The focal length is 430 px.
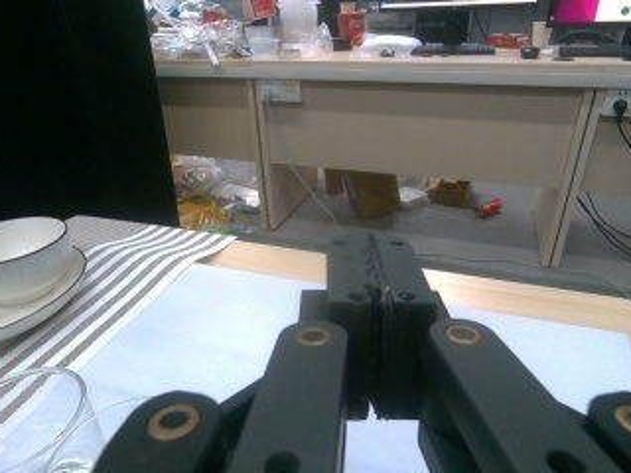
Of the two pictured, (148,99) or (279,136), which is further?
(279,136)

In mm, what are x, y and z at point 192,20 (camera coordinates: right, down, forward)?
(-539, -947, 1882)

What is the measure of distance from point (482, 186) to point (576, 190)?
2.896ft

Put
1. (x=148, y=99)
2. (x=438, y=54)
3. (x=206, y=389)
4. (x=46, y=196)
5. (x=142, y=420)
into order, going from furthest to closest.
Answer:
1. (x=438, y=54)
2. (x=148, y=99)
3. (x=46, y=196)
4. (x=206, y=389)
5. (x=142, y=420)

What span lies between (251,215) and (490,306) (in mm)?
1700

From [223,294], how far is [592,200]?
2218 millimetres

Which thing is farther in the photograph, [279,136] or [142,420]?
[279,136]

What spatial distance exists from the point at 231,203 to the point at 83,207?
0.930 metres

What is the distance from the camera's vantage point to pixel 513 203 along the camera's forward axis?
85.13 inches

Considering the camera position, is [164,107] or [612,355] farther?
[164,107]

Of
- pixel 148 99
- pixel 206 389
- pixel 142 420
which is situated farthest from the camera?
pixel 148 99

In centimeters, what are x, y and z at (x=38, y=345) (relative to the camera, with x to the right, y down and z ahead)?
(-25.9, 10.3, 40.5)

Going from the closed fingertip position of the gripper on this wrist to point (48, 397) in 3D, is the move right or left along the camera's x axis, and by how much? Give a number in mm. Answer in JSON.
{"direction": "left", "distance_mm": 180}

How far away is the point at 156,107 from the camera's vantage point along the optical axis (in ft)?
4.786

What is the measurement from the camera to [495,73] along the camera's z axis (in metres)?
1.371

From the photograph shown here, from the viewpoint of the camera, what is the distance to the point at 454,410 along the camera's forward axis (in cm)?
6.3

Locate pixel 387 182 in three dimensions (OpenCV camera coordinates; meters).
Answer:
(0.339, -0.255, 2.011)

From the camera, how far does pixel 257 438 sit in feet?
0.169

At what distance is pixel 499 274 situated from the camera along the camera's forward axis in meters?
1.612

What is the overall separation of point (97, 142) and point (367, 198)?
117.9 centimetres

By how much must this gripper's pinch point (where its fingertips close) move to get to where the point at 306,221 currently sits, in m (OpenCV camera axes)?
(-0.053, -0.079, 1.964)

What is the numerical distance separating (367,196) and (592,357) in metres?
1.696

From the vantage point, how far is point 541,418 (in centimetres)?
5.4

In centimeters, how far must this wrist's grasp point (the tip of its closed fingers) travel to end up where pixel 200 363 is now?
30.4

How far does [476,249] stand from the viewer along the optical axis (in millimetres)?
1784

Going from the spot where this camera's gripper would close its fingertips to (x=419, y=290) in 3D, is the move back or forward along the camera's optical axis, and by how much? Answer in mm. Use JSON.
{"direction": "back", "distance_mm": 28}

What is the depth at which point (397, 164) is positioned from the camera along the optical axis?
167.2 cm
